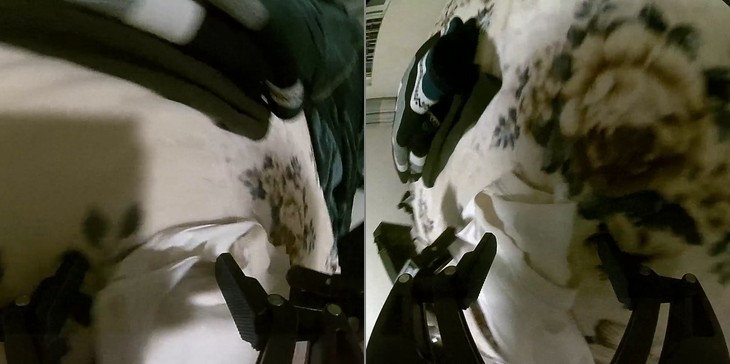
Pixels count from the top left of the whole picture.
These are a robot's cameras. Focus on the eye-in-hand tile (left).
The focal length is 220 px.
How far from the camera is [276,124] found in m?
0.342

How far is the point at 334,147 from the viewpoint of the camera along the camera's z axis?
467mm

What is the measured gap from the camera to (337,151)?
0.472 m

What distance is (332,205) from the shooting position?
516 mm

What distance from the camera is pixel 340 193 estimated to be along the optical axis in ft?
1.741
